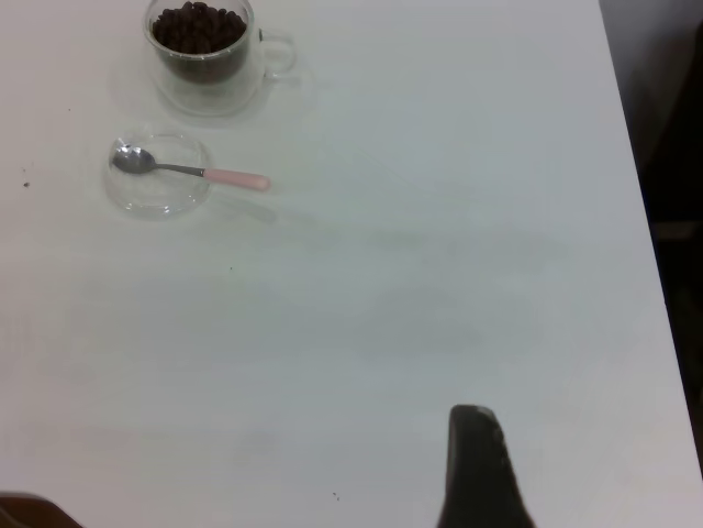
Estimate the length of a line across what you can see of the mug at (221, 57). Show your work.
Actual size ≈ 13.5 cm
Edges: (147, 57), (294, 57)
Apparent size = 294 − 147 = 147 px
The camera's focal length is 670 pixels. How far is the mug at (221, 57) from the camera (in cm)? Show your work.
Depth = focal length × actual size / apparent size = 670 × 13.5 / 147 = 61.5 cm
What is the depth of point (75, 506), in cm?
43.4
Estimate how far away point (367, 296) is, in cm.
51.6
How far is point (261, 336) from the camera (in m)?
0.496
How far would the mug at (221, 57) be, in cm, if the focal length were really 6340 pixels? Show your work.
Depth = focal length × actual size / apparent size = 6340 × 13.5 / 147 = 582.2 cm
